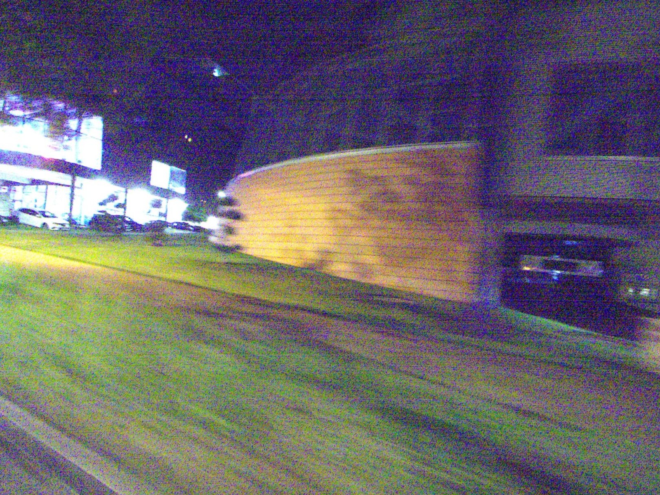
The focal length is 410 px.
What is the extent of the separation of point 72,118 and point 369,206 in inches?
375

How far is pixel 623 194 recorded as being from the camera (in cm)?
1463

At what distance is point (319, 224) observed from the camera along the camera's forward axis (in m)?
15.3

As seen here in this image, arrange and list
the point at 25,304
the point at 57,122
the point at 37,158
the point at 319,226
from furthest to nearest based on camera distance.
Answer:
1. the point at 37,158
2. the point at 319,226
3. the point at 57,122
4. the point at 25,304

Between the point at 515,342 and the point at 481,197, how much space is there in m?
2.72

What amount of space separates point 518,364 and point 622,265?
104ft

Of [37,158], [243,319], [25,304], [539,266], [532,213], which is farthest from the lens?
[37,158]

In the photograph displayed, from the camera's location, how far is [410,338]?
745cm

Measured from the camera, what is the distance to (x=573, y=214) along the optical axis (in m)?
23.1

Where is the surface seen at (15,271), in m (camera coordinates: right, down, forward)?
(-5.71, 0.42, 7.10)

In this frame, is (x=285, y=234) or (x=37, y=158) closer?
(x=285, y=234)

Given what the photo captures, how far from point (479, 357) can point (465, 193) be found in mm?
7491

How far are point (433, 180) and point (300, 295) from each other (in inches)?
244

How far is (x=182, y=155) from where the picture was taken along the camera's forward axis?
4890cm

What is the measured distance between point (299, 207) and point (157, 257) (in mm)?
5683

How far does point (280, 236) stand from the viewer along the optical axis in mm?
16431

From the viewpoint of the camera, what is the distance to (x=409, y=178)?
45.7ft

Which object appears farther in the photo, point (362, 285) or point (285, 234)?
point (285, 234)

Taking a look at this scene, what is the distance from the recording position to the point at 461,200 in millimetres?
13043

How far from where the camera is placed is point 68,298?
616 cm

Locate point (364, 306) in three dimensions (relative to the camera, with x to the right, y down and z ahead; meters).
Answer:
(0.82, 1.34, 9.63)

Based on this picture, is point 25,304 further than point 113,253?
No

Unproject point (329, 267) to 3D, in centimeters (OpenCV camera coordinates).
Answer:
(-3, 68, 1438)
